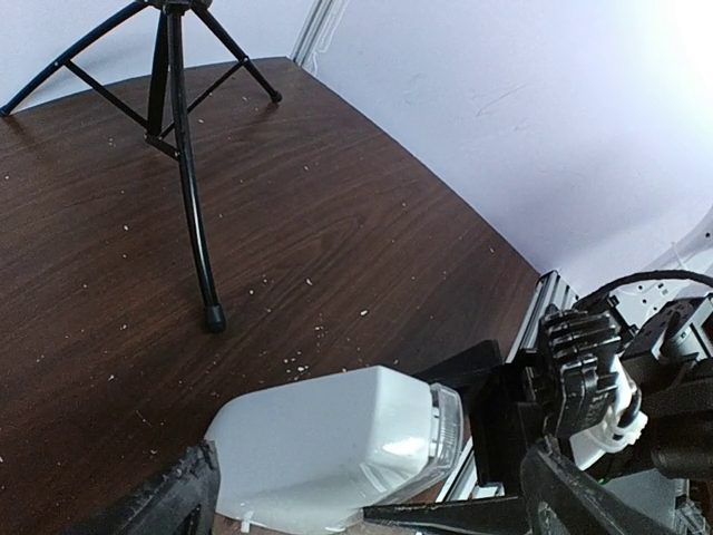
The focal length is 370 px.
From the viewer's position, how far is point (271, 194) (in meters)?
0.451

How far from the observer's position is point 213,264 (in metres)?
0.358

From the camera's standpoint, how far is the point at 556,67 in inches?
20.31

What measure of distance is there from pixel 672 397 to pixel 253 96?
66.5 centimetres

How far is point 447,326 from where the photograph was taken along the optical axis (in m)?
0.460

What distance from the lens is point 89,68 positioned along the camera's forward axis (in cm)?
38.6

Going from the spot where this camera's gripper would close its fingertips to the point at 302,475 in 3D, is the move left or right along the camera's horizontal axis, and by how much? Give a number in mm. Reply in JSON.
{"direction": "left", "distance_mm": 28}

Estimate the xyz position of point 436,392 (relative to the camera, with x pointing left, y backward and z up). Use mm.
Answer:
(-28, -146, -47)

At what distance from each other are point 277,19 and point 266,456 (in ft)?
2.528

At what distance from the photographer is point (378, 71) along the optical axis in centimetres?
69.9

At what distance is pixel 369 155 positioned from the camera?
0.609 meters

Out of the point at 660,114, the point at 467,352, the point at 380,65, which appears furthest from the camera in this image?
the point at 380,65

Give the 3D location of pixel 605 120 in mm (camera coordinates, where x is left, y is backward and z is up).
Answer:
(-407, -513, 269)

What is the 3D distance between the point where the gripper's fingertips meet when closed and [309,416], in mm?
59

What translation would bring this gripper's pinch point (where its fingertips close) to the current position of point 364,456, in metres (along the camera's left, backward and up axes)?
(0.002, -0.032, -0.012)

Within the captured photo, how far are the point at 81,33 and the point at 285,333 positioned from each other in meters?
0.502

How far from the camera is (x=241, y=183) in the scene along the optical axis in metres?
0.440

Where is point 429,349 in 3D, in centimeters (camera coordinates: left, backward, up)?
(-7.2, -42.4, -8.2)

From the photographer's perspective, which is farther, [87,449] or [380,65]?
[380,65]

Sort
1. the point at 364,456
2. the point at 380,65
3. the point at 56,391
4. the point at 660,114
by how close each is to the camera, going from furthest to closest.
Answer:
the point at 380,65, the point at 660,114, the point at 56,391, the point at 364,456

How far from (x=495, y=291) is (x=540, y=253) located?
8.79 inches

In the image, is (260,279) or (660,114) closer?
(260,279)

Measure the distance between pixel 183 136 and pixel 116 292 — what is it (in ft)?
0.500

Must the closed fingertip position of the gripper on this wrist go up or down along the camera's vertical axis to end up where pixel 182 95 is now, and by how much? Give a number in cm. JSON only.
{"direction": "up", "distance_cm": 21.1}

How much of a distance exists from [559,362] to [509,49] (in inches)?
25.13

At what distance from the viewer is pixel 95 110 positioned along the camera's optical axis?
39.1cm

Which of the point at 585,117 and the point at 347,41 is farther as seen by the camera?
the point at 347,41
